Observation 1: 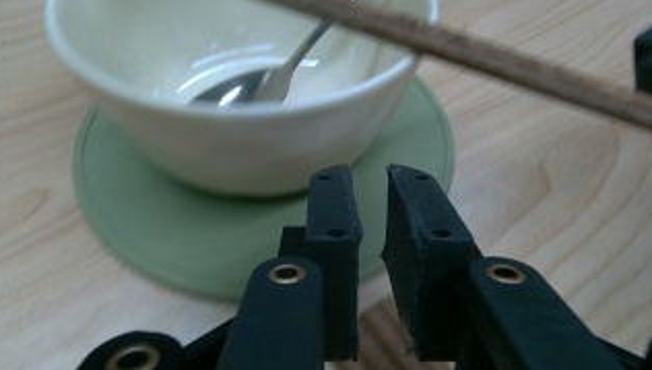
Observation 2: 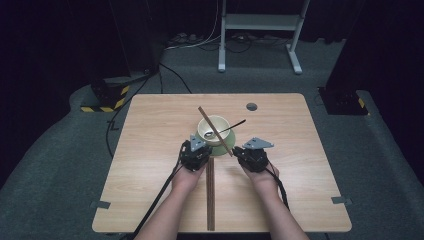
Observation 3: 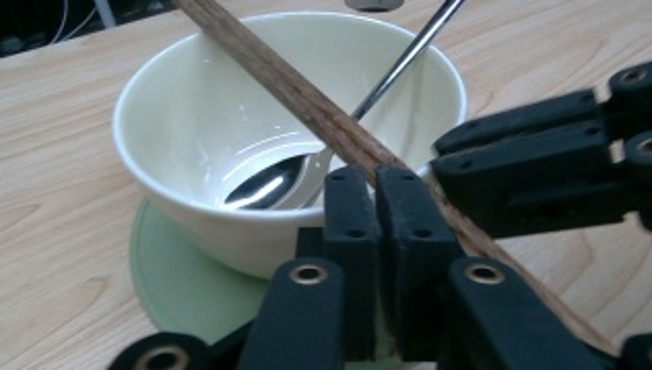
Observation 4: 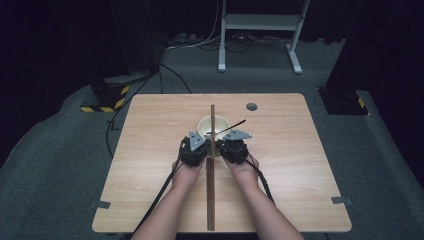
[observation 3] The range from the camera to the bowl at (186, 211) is 12.3 centimeters.
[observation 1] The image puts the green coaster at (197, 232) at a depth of 16.2 centimeters.
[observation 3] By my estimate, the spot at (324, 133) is 12.7 centimeters from the camera.
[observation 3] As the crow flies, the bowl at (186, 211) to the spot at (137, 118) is 5.8 centimeters.
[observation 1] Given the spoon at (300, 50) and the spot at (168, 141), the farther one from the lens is the spoon at (300, 50).
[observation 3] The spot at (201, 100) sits 19.6 centimeters from the camera.
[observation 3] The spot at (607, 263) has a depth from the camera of 18.5 centimeters.
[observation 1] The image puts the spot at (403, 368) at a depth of 13.4 centimeters.
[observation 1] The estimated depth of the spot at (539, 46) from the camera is 25.3 centimeters.
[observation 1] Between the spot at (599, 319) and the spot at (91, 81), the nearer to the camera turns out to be the spot at (91, 81).
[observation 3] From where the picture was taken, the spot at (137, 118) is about 16.1 centimeters away.
